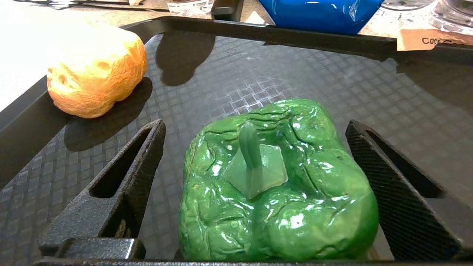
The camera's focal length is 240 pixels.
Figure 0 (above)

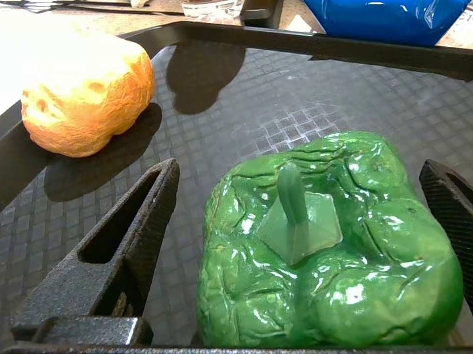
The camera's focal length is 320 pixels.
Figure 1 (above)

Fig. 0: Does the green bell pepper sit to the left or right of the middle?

right

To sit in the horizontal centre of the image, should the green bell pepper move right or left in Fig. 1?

left

